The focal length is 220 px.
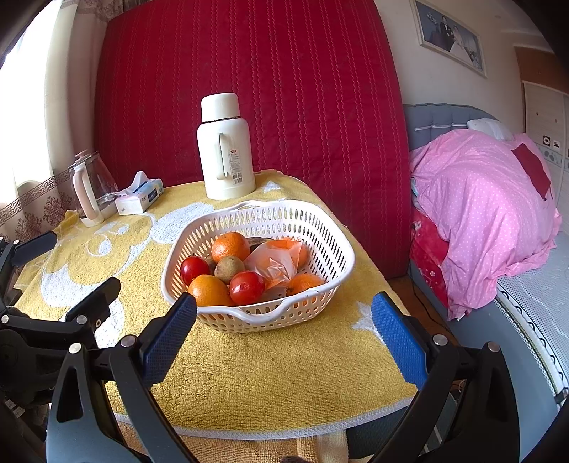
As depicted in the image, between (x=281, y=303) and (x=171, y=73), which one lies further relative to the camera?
(x=171, y=73)

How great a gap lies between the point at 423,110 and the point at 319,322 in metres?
1.586

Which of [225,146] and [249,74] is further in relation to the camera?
[249,74]

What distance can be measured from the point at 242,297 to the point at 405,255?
4.165ft

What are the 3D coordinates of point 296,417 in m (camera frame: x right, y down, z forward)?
(0.010, 0.132, 0.115)

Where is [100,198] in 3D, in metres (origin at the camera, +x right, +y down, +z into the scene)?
(-0.503, -0.096, 0.445)

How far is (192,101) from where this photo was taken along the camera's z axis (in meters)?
0.844

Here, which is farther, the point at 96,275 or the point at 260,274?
the point at 96,275

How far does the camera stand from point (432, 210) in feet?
3.167

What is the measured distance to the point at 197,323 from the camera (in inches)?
7.88

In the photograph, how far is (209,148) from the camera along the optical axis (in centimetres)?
43.0

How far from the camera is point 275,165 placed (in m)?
0.977

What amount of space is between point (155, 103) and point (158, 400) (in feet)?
3.856

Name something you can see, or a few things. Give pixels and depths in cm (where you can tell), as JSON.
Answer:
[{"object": "brown kiwi", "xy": [229, 268], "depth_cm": 18.1}, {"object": "clear bag", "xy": [274, 265]}, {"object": "white plastic basket", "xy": [319, 228], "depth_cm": 24.4}, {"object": "yellow towel-covered table", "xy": [249, 370], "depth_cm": 15.5}, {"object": "pink quilt", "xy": [490, 210]}]

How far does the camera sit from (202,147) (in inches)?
17.44

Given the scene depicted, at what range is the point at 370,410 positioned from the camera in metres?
0.113

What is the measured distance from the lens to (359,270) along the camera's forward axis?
261 millimetres

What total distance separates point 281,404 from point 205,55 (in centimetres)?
125.7
